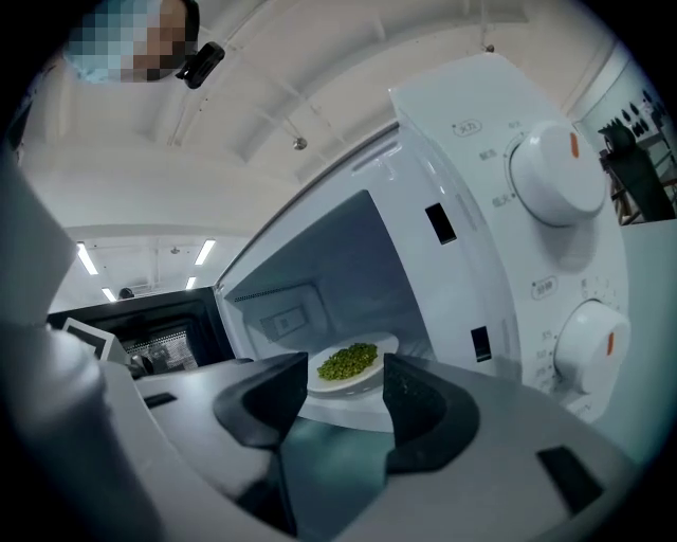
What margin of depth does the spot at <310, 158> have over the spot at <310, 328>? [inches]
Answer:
Around 96.5 inches deeper.
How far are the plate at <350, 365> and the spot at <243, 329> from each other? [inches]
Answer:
About 7.8 inches.
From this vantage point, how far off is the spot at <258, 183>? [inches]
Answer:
Depth: 96.6 inches.
